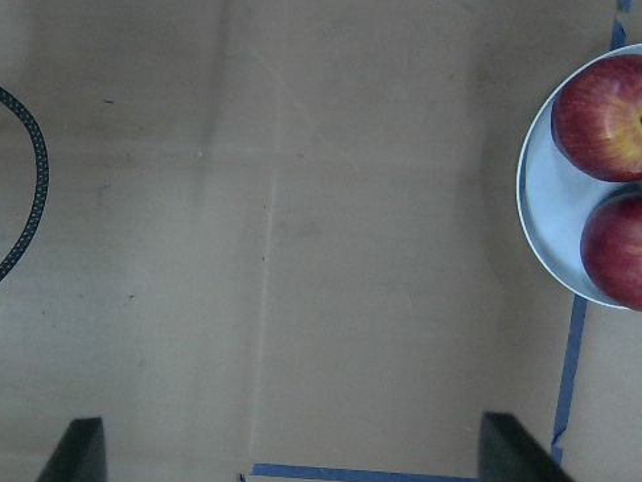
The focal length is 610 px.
You're looking through the wrist camera. How would you move to aim straight at the apple seen at (608, 108)?
(A) left by 20.2 cm and up by 9.6 cm
(B) right by 20.2 cm and down by 9.6 cm
(C) left by 20.2 cm and down by 9.6 cm
(D) right by 20.2 cm and up by 9.6 cm
(D) right by 20.2 cm and up by 9.6 cm
Teleop check — nudging the hand 12 cm forward, would it still be short of the apple seen at (608, 108)?
(A) No
(B) Yes
(B) Yes
